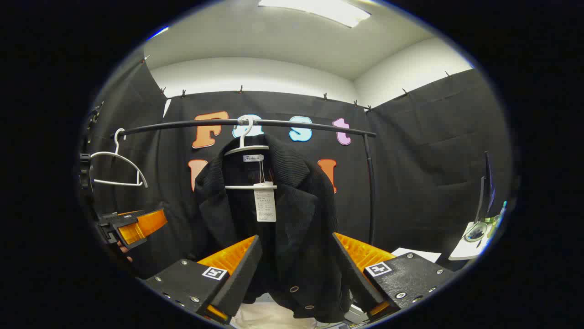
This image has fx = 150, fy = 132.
the jacket at [283, 214] or pixel [239, 105] in front = jacket at [283, 214]
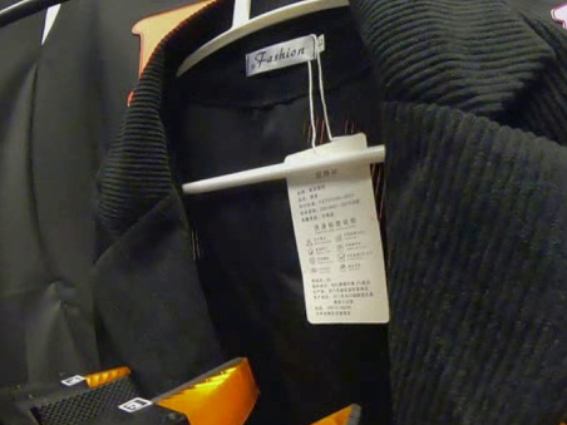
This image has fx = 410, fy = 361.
pixel [498, 361] or the white paper tag at [339, 242] in front = pixel [498, 361]
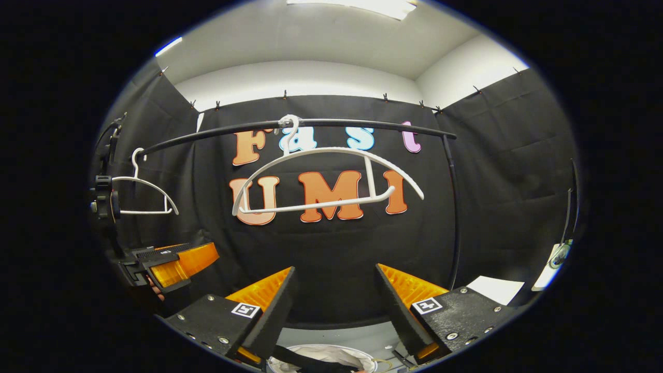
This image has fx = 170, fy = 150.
pixel [255, 118] or pixel [341, 257] in front = pixel [341, 257]
